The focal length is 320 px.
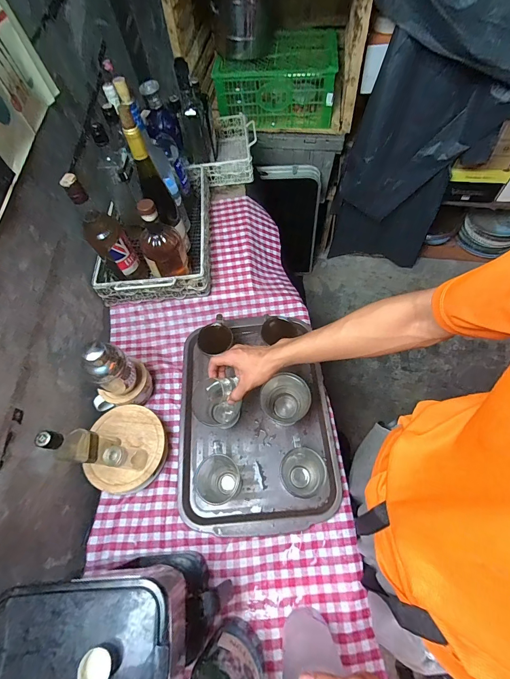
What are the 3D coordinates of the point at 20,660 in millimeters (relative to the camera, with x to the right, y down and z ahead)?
(-233, 318, 344)

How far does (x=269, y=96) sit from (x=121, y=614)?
52.20 inches

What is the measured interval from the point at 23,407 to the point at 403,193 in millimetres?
1445

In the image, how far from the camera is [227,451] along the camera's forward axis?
2.161 feet

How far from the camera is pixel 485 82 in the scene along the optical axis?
881mm

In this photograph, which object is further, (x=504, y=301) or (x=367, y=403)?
(x=367, y=403)

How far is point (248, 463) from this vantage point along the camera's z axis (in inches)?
25.41

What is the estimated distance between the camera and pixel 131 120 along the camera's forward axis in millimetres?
539

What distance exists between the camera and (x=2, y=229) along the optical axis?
0.491 meters

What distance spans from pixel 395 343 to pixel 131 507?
0.550m

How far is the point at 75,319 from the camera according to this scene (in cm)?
65.8

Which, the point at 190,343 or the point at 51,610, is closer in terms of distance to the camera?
the point at 51,610

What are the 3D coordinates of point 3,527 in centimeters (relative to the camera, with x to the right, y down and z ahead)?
(-34.1, 25.3, 45.7)

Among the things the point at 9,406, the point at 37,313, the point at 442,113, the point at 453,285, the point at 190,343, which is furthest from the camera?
the point at 442,113

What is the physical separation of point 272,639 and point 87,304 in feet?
2.272

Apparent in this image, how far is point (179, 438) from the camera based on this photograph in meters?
0.672

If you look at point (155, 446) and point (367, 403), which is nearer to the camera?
point (155, 446)

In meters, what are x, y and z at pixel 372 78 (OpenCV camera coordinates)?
(0.371, -0.826, 0.958)

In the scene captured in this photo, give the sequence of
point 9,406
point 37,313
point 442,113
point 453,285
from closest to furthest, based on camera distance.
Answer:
point 453,285
point 9,406
point 37,313
point 442,113

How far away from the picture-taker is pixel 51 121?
629mm

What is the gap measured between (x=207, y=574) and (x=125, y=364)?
1.269 ft

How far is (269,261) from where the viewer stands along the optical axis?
2.887 feet

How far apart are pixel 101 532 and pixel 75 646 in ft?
0.892
